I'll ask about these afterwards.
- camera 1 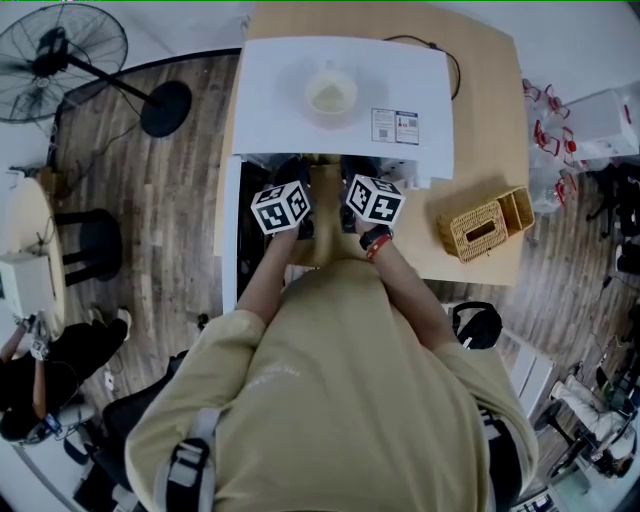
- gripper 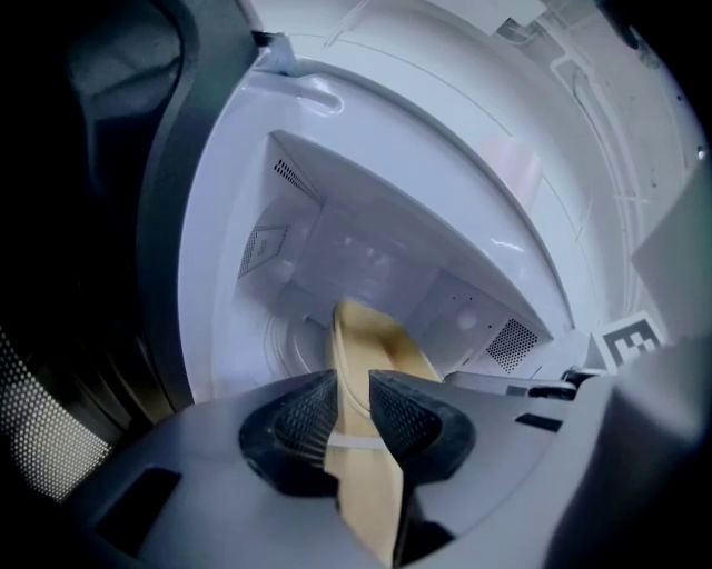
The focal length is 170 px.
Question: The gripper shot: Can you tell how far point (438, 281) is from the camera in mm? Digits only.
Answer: 348

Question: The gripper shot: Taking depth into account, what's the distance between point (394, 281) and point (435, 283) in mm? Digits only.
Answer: 93

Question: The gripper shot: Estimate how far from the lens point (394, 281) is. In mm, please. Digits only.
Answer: 362

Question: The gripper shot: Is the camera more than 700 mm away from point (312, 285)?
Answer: No.

